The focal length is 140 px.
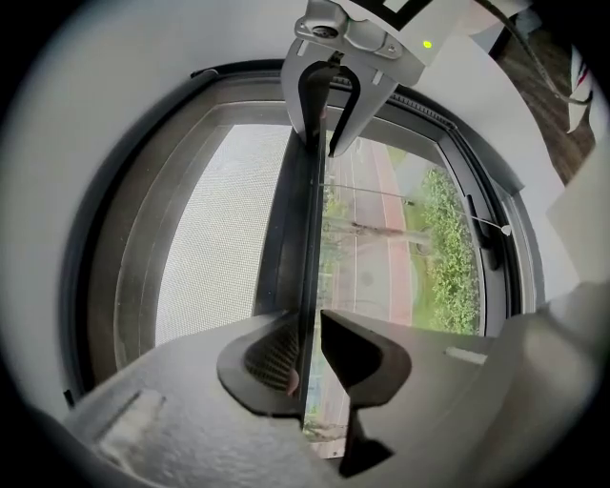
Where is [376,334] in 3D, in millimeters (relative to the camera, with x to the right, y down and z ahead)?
(37, 50, 65)

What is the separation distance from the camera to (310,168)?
13.5 centimetres

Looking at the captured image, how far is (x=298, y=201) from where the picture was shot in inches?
4.87

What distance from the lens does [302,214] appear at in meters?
0.122

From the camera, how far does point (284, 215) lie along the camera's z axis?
0.118 m

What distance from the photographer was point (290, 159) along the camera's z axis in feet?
0.429

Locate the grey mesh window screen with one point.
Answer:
(219, 237)

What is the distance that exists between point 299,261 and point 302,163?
97 mm

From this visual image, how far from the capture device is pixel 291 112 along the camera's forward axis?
0.405ft

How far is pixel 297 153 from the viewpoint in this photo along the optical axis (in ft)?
0.442

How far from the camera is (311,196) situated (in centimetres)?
12.7

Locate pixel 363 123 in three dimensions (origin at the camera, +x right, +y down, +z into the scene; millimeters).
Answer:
(51, -106, 102)
